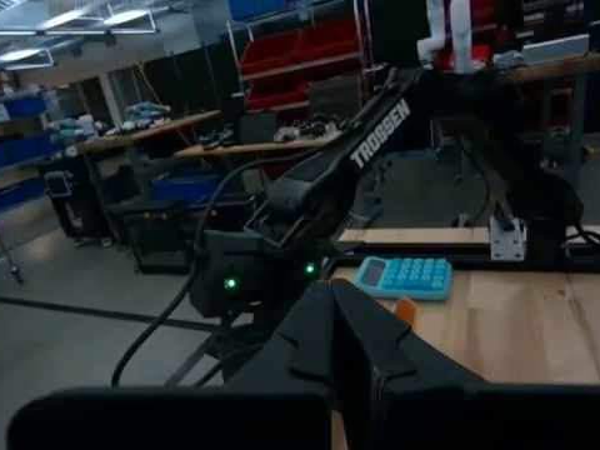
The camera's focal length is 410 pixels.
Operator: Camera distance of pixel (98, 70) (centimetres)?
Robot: ~490.1 centimetres
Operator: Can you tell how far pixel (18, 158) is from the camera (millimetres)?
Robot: ~4180 millimetres
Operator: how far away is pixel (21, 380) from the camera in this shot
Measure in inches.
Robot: ~81.4 inches
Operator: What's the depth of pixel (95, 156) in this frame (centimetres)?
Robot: ~340.4 centimetres
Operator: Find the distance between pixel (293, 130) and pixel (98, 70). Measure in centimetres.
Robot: ~346.6 centimetres
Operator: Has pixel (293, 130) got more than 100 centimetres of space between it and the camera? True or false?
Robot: true
